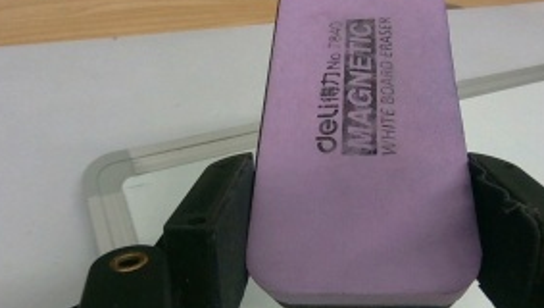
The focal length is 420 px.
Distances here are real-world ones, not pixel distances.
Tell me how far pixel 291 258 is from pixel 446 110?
5.1cm

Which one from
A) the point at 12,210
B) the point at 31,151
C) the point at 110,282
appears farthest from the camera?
the point at 31,151

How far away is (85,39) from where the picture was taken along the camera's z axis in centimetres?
33.4

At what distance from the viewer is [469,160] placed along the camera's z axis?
93 millimetres

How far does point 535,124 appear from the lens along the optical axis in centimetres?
30.1

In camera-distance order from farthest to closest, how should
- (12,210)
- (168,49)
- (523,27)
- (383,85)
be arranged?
(523,27)
(168,49)
(12,210)
(383,85)

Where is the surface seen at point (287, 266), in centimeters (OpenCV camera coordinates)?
(0.3, 2.4, 8.7)

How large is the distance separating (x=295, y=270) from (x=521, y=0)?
0.548 m

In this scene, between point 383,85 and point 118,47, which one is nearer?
point 383,85

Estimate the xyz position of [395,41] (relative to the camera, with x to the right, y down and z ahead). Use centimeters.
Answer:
(3.5, -3.2, 11.6)

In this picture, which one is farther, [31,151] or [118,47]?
[118,47]

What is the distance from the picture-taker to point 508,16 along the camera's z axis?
0.421 meters

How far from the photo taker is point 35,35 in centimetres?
32.8

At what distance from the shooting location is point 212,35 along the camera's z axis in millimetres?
325

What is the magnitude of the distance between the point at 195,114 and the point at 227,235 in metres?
0.200

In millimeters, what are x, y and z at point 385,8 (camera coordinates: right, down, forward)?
(35, -44, 126)

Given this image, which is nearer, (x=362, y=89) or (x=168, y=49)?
(x=362, y=89)

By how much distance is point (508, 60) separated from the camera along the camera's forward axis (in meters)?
0.364

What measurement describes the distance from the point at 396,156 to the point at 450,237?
22 mm

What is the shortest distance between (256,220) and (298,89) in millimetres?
38

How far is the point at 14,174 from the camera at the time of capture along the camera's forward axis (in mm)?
229

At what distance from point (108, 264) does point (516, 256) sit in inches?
2.82

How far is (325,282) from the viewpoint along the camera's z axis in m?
0.084
